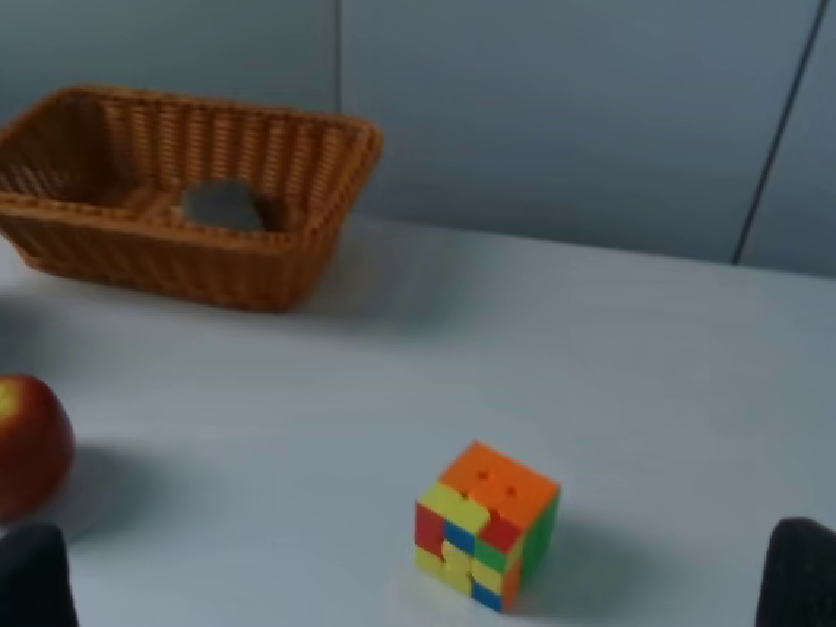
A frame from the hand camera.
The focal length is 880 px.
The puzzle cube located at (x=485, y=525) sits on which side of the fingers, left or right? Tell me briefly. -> Should be right.
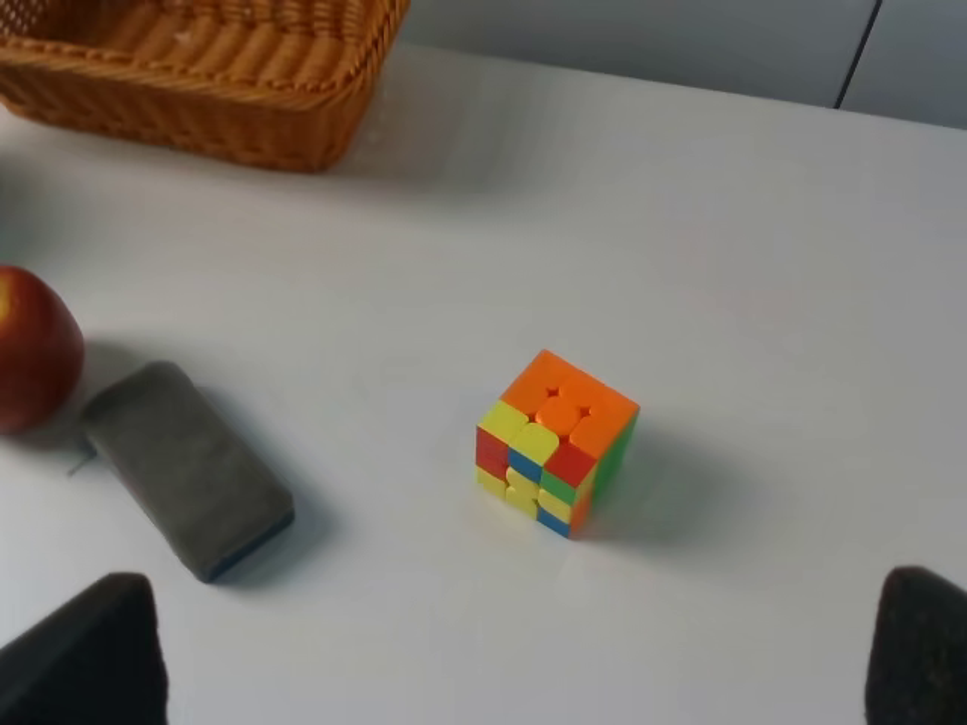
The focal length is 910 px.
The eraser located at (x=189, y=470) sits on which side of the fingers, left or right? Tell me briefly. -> Should be left.
